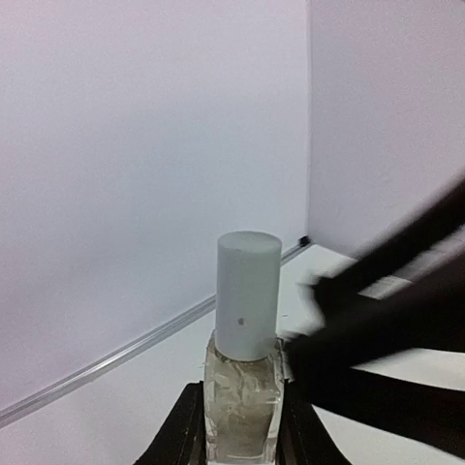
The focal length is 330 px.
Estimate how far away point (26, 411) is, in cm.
41.2
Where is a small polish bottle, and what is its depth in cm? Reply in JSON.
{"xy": [244, 368], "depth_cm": 8.2}
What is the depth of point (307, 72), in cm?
72.5
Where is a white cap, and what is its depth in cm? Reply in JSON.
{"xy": [248, 254], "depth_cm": 7.8}
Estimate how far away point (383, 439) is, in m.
0.37
